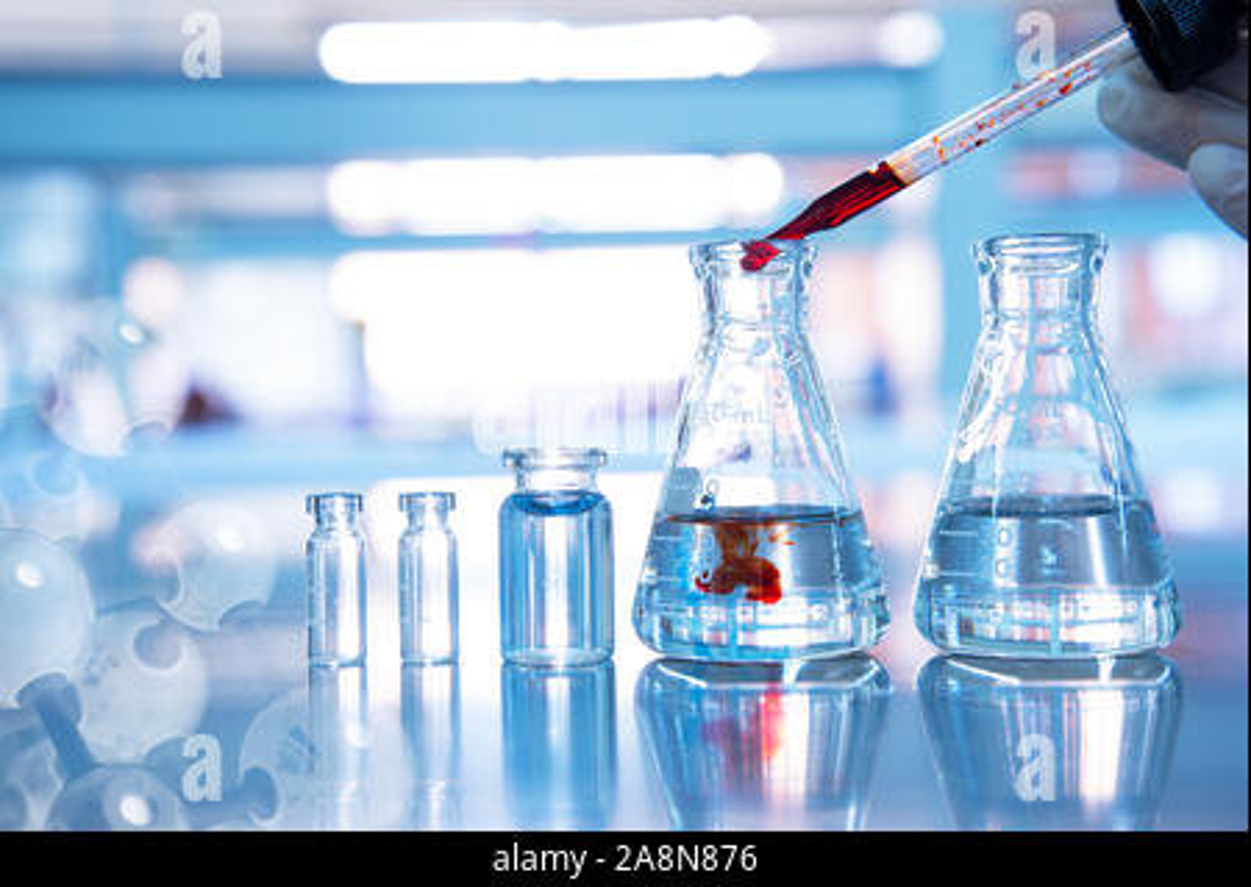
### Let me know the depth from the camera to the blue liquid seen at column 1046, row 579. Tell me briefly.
37.0 cm.

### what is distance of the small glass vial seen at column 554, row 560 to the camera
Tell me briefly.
39.3 cm, roughly.

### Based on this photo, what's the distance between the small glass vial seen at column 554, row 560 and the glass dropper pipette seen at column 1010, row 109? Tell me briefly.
roughly 13.2 cm

